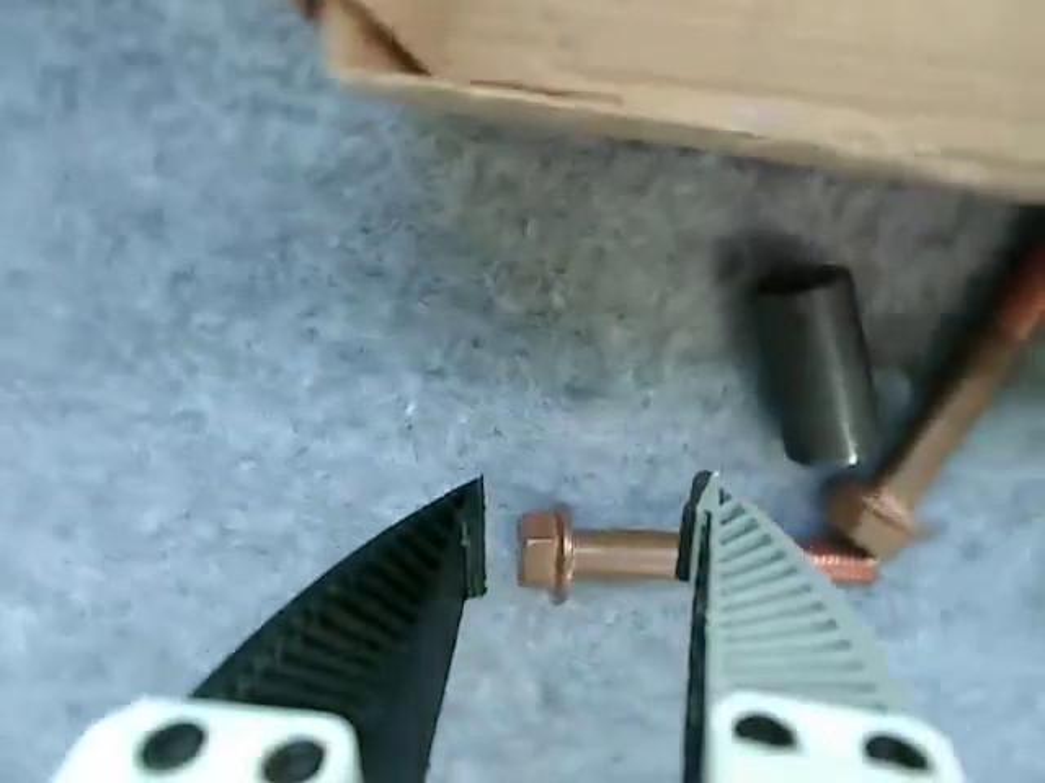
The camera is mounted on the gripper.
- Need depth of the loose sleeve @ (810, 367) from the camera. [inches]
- About 5.0 inches.
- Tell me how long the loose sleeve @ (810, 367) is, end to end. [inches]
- About 1.5 inches.
